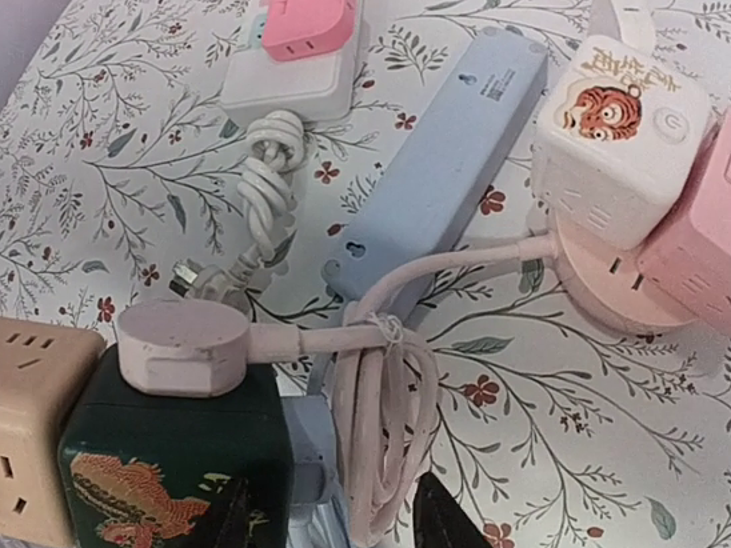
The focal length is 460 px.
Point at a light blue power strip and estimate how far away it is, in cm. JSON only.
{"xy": [416, 214], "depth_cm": 20.4}
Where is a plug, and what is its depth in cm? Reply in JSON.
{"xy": [623, 123], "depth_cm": 12.6}
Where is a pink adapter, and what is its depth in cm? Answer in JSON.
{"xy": [312, 16], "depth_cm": 23.4}
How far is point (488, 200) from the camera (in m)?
0.224
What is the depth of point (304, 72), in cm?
24.7
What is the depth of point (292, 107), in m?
0.253
